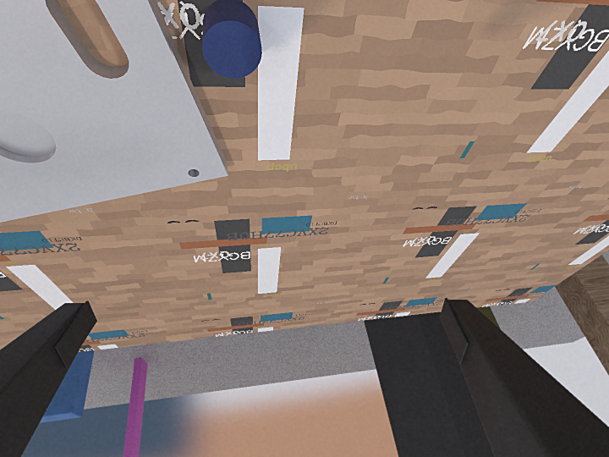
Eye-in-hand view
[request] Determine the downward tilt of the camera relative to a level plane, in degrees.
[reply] 34
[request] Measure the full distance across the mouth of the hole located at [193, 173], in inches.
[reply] 0.3
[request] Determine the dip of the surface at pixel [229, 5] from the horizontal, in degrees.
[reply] 90
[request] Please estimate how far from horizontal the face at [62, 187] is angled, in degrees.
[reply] 0
